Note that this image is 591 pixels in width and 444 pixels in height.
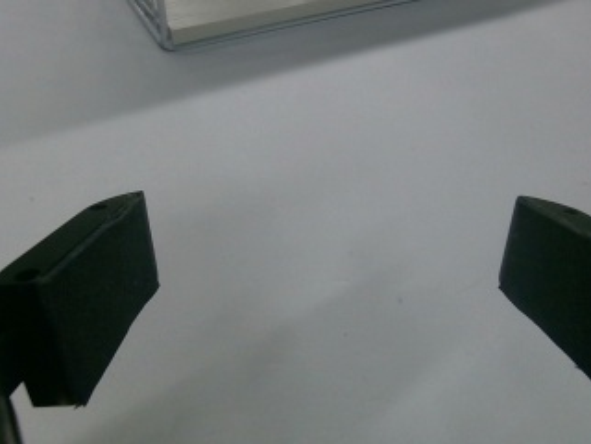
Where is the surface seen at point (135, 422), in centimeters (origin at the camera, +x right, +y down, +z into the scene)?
(-5.0, 6.3, 12.6)

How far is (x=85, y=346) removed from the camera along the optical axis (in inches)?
2.85

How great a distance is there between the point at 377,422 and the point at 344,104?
0.17 meters

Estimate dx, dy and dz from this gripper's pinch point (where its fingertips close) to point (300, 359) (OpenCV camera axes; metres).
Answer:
(-0.010, 0.047, 0.031)

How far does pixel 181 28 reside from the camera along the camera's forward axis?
23.6 centimetres

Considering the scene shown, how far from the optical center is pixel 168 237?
167 mm

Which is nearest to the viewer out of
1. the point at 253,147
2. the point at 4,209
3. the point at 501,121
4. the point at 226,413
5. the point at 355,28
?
the point at 226,413

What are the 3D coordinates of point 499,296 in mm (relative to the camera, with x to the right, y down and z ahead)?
(86, 31, 166)

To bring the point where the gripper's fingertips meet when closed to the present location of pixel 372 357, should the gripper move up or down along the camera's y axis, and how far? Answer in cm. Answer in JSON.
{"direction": "down", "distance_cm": 4.7}

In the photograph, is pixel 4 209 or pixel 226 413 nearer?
pixel 226 413

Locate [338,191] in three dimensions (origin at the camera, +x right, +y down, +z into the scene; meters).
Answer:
(0.021, -0.015, 0.192)

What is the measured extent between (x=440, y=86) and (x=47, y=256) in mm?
248

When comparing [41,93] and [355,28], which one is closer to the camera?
[41,93]

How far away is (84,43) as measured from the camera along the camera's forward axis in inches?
9.55

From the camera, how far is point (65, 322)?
0.07m

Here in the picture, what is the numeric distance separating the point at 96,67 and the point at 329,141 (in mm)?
140

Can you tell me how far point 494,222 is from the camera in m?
0.19

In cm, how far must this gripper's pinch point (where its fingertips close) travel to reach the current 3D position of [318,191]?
8.1

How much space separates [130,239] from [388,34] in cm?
26.4

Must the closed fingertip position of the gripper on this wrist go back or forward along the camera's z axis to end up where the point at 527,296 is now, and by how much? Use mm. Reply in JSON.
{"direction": "back", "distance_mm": 22}

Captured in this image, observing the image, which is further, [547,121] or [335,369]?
[547,121]

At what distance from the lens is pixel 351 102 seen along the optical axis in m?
0.23

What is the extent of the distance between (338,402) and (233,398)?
0.116 feet

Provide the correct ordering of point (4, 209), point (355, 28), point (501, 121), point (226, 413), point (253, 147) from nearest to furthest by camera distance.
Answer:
point (226, 413)
point (4, 209)
point (253, 147)
point (501, 121)
point (355, 28)

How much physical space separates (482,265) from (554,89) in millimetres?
169

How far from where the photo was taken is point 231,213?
178mm

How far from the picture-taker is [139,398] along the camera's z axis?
0.13m
